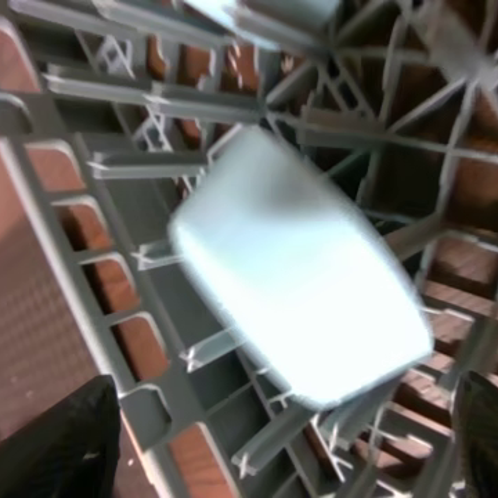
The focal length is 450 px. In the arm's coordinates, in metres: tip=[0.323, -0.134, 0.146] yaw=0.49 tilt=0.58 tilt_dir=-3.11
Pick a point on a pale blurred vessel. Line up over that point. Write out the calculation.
Pale blurred vessel: pixel (298, 282)
Where the gripper would land: (382, 328)
Error right in the image ≈ -0.024 m
Error up in the image ≈ 0.014 m
Image right, in the arm's axes = (cos(yaw), sin(yaw)) = (cos(0.49), sin(0.49)) = (0.882, 0.471)
Image up, in the arm's axes = (-sin(yaw), cos(yaw)) = (-0.471, 0.882)
Move = error right × image right + error up × image up = -0.024 × (0.882, 0.471) + 0.014 × (-0.471, 0.882) = (-0.028, 0.001) m
Target = tip + move = (0.323, -0.134) + (-0.028, 0.001) = (0.295, -0.133) m
Length of the move = √((-0.028)² + 0.001²) = 0.028 m
Lined up already (within 0.02 m)? 0.028 ≥ 0.02, so no
